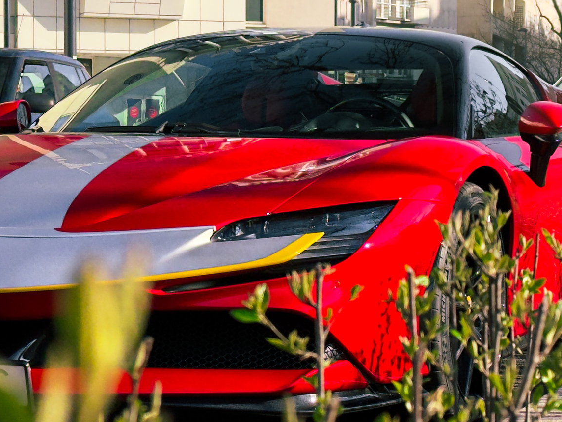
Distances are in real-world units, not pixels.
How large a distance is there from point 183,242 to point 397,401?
2.49 feet

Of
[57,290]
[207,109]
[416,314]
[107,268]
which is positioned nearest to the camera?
[107,268]

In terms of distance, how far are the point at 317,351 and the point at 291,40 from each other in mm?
2763

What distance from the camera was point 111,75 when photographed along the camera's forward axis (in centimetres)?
513

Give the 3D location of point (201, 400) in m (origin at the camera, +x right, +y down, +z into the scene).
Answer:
(-0.21, 0.49, 3.19)

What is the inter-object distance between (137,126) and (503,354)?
1693mm

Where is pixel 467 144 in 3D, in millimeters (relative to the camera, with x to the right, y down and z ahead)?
(593, -212, 3969)

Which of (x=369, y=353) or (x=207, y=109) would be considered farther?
(x=207, y=109)

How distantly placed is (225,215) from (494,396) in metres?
1.37

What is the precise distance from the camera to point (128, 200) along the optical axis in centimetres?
341

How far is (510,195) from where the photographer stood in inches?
160

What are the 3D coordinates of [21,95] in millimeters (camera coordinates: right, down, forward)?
(-2261, -1012, 10571)

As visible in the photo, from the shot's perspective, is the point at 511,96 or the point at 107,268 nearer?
the point at 107,268

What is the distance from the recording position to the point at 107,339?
0.60 metres

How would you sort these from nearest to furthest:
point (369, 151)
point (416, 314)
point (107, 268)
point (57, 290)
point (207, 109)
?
point (107, 268)
point (416, 314)
point (57, 290)
point (369, 151)
point (207, 109)

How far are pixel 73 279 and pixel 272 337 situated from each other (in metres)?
2.59

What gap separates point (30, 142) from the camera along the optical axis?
4223mm

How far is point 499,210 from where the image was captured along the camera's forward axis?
13.3 ft

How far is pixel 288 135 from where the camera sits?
4.26m

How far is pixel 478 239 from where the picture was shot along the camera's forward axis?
2.31 meters

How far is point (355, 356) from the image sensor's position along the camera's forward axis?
3251 millimetres

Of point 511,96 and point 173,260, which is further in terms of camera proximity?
point 511,96

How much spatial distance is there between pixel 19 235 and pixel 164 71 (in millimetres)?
1708
